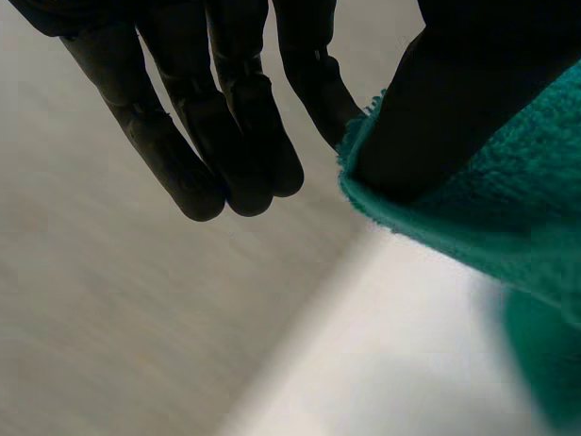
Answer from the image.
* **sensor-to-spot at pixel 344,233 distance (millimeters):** 599
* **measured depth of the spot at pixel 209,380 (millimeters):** 515
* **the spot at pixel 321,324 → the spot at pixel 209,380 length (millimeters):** 182
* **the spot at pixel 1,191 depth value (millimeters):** 451
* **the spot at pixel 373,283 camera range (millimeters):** 553
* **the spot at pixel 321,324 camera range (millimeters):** 573
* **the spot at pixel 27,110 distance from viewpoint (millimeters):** 466
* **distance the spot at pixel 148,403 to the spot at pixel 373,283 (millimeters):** 352
